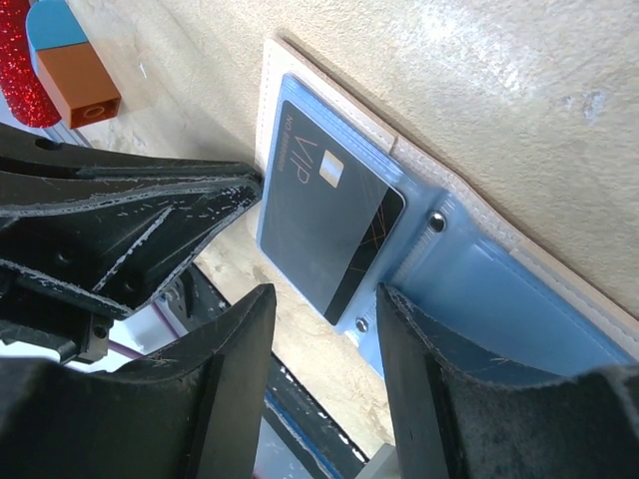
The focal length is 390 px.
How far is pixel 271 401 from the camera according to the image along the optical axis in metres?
0.32

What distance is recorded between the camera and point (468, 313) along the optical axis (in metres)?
0.12

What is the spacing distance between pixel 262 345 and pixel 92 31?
0.23m

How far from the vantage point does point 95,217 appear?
0.15 meters

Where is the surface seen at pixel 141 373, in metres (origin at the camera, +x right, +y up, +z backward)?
(-0.031, -0.021, -0.065)

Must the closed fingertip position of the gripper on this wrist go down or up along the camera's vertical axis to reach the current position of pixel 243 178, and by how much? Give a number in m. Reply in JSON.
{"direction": "up", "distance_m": 0.046}

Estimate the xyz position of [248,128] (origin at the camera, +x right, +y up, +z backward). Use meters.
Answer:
(-0.034, 0.050, -0.168)

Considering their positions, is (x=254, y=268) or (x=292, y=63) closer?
(x=292, y=63)

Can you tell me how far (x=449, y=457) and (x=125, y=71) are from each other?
256 millimetres

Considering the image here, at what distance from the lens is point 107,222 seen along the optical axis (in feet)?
0.49

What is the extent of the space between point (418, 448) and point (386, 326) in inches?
1.72

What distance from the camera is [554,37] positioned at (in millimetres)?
77

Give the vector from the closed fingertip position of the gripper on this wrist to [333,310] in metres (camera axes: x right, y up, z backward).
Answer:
(0.004, -0.010, -0.022)

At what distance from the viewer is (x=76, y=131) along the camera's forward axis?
37.3 centimetres

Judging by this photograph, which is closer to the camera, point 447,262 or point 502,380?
point 502,380

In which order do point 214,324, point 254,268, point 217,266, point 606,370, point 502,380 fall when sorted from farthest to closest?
1. point 217,266
2. point 254,268
3. point 214,324
4. point 502,380
5. point 606,370

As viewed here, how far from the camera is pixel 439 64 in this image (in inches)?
3.79

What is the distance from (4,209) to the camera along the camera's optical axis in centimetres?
12.2

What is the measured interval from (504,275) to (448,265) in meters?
0.02

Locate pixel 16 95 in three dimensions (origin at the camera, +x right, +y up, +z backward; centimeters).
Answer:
(-25.4, 12.3, -31.7)

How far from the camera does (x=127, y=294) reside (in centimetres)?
17.2

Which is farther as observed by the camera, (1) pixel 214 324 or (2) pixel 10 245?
(2) pixel 10 245

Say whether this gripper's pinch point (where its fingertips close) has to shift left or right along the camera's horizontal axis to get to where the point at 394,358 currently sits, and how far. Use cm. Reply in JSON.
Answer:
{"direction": "right", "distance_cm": 2.0}

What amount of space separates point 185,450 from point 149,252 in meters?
0.12

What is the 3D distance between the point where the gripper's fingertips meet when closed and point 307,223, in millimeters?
28

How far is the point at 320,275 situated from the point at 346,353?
0.191 ft

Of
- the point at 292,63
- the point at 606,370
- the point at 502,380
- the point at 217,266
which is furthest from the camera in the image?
the point at 217,266
